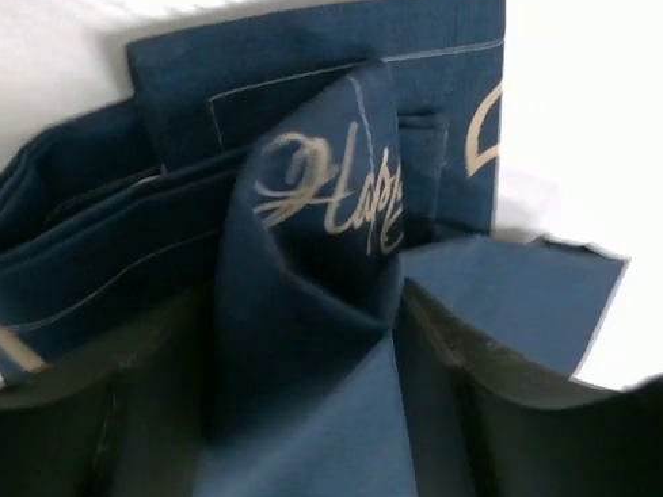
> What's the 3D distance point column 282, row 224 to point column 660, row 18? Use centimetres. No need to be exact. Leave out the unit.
21
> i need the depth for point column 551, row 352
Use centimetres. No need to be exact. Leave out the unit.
23
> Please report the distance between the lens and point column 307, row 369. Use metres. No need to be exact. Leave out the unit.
0.14
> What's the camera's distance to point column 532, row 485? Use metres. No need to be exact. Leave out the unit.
0.06
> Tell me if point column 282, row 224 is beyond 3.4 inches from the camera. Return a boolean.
True
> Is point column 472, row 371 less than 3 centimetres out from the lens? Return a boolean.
False
